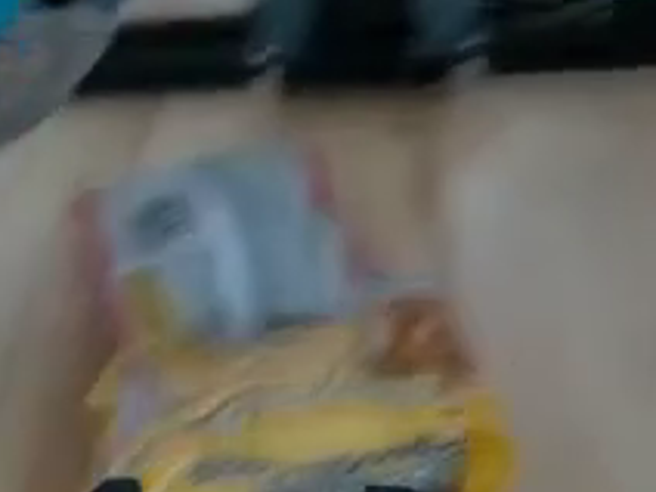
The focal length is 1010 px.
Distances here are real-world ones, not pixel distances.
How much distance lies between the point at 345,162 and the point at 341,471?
0.828ft

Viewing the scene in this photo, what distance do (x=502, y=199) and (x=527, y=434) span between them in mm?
154

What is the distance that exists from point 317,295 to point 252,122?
0.679 feet

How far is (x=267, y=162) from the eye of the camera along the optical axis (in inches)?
16.74

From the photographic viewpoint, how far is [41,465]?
319 mm

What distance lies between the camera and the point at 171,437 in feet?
0.902

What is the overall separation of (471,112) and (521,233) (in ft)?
0.387

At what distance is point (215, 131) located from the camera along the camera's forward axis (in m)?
0.534

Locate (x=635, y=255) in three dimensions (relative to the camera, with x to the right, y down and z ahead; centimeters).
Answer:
(12.0, 0.5, 42.4)

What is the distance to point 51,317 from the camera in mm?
393

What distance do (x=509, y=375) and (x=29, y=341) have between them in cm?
18.0

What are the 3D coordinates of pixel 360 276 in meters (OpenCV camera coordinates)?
(0.010, 0.012, 0.371)

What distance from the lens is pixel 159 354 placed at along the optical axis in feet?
0.996

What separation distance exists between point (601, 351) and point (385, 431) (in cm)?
11.9

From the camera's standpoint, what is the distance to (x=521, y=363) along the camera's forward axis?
14.37 inches

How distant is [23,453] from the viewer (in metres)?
0.324

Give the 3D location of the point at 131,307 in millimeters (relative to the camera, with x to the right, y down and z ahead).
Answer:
(-69, 22, 346)

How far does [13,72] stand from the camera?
0.324m
